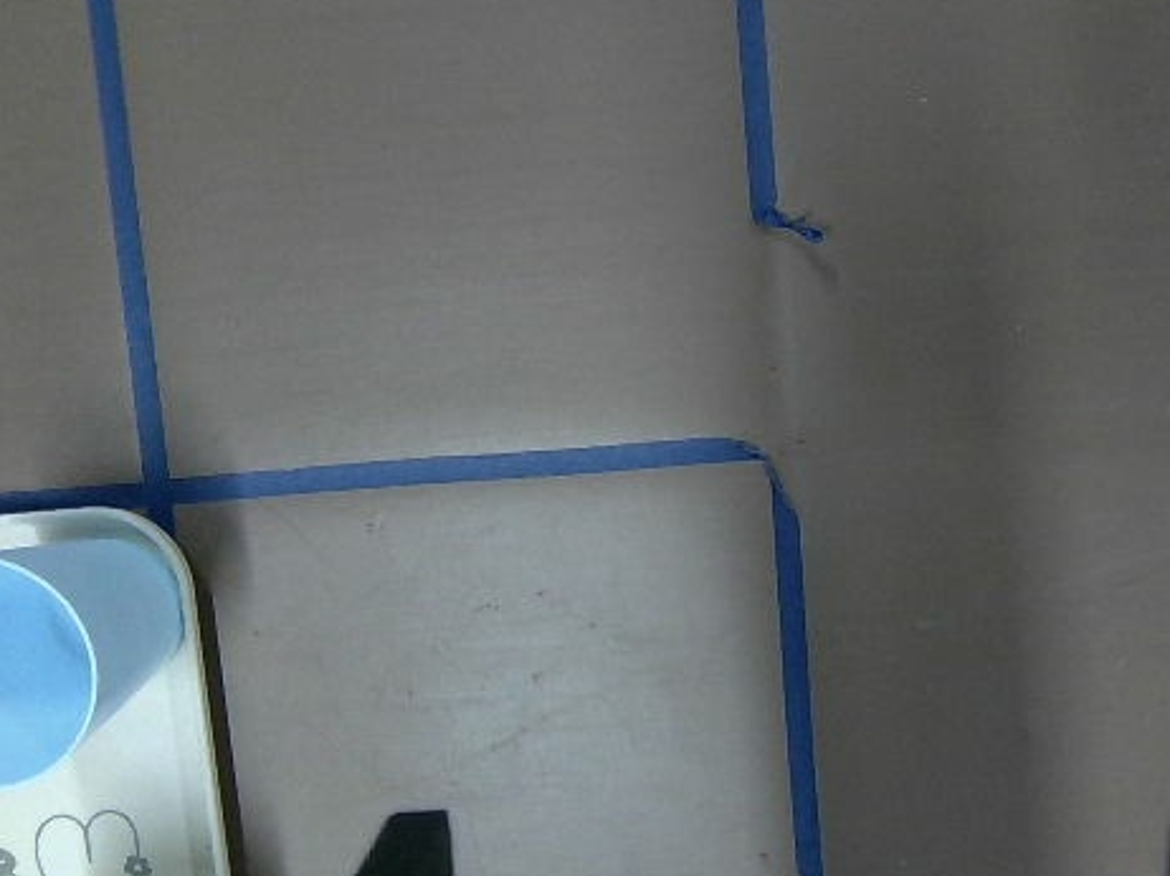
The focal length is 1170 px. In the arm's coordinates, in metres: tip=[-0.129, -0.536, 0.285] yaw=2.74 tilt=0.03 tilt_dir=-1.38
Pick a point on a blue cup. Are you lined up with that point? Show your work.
Blue cup: at (6, 664)
Spot straight below the gripper: (776, 501)
Offset right in the image ~ -0.284 m
Offset up in the image ~ -0.054 m
Image right, in the arm's axes = (cos(yaw), sin(yaw)) = (cos(2.74), sin(2.74)) = (-0.920, 0.391)
Image up, in the arm's axes = (-sin(yaw), cos(yaw)) = (-0.391, -0.920)
Move = offset right * image right + offset up * image up = -0.284 * (-0.920, 0.391) + (-0.054) * (-0.391, -0.920) = (0.282, -0.061) m
Goal = tip + move = (-0.129, -0.536) + (0.282, -0.061) = (0.153, -0.597) m
Length of the move = sqrt(0.282**2 + (-0.061)**2) = 0.289 m
Lined up (within 0.02 m)? 0.289 >= 0.02, so no
